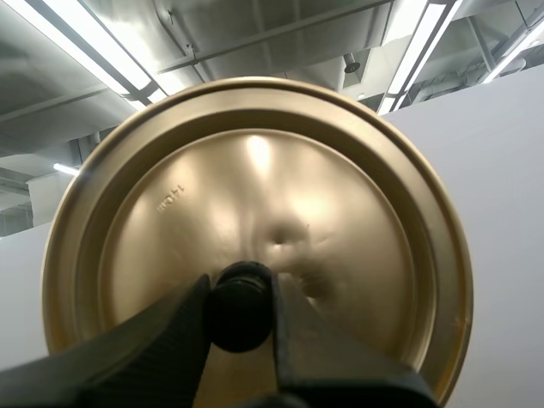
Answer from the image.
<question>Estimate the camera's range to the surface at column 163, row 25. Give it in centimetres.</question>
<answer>179.9 centimetres</answer>
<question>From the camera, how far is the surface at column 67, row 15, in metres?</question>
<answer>1.410 metres</answer>
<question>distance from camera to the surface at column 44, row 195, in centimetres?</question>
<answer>378.1 centimetres</answer>
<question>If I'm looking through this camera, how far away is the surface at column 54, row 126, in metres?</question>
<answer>2.490 metres</answer>
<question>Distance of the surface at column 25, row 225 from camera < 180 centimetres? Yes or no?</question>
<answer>No</answer>
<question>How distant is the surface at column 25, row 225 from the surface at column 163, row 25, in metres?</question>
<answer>3.326 metres</answer>
